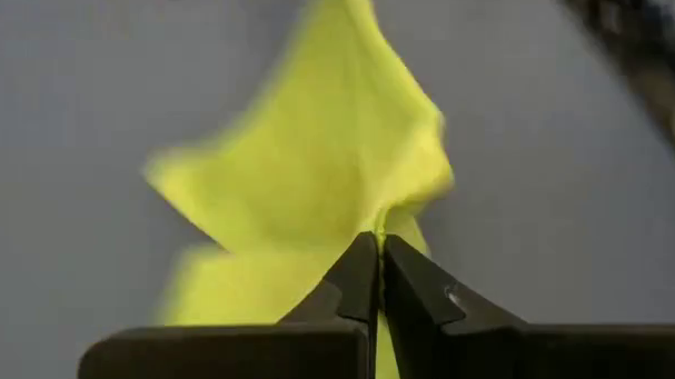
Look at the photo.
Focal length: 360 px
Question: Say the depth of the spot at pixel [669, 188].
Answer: Approx. 0.313 m

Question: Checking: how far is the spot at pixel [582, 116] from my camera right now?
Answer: Approx. 0.359 m

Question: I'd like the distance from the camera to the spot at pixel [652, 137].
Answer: Approx. 0.345 m

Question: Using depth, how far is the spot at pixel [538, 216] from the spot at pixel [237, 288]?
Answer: Approx. 0.247 m

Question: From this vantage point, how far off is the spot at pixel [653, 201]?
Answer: Approx. 0.305 m

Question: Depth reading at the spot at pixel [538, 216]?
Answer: Approx. 0.296 m

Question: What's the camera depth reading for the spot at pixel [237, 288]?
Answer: Approx. 0.253 m

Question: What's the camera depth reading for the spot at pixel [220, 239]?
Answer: Approx. 0.273 m

